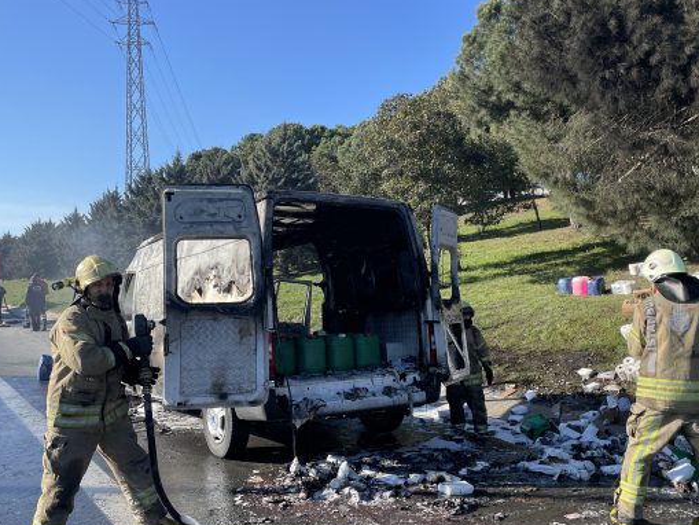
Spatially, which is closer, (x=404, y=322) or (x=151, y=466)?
(x=151, y=466)

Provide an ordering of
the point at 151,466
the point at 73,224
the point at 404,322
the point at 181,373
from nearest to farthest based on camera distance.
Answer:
the point at 151,466 → the point at 181,373 → the point at 404,322 → the point at 73,224

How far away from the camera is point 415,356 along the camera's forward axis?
21.7 feet

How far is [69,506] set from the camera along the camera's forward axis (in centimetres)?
364

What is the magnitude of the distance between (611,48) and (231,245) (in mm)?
8022

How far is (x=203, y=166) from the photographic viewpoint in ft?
119

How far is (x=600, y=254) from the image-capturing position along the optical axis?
62.0ft

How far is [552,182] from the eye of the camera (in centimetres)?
1389

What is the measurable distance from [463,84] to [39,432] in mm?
19995

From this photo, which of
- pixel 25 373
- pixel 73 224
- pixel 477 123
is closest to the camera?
pixel 25 373

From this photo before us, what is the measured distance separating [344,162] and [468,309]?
19.9 meters

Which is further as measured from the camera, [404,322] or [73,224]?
[73,224]

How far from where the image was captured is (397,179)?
17.7m

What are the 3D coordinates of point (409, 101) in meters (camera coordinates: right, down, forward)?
(1.64, -4.37, 18.40)

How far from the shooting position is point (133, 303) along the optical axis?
23.4 feet

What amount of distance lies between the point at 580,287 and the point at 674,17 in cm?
512

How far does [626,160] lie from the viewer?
459 inches

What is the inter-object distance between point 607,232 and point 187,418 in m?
10.3

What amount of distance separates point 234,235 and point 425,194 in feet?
42.2

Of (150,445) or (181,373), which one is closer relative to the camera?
(150,445)

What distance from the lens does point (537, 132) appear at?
1391 cm

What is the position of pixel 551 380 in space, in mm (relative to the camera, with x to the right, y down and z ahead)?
(2611, 1519, 8658)

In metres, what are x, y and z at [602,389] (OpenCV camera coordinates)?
(3.01, 1.51, 7.96)
